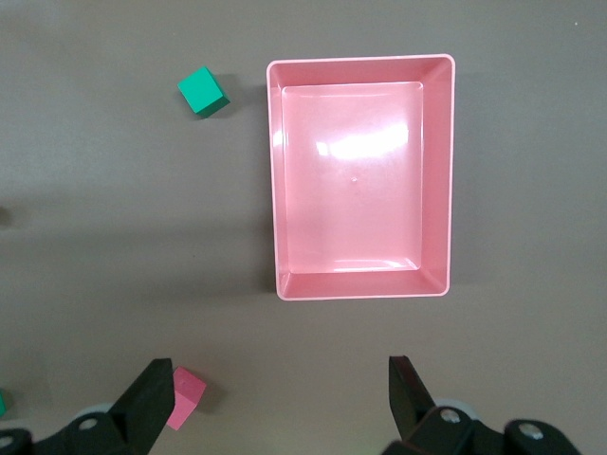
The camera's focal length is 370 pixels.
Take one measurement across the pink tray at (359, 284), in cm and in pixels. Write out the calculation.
True size ≈ 32.1 cm
Opposite edges: (360, 58), (368, 297)
Size in pixels = √((368 − 360)² + (297 − 58)²) = 239 px
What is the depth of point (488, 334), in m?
0.623
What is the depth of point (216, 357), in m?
0.640
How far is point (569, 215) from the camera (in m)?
0.586
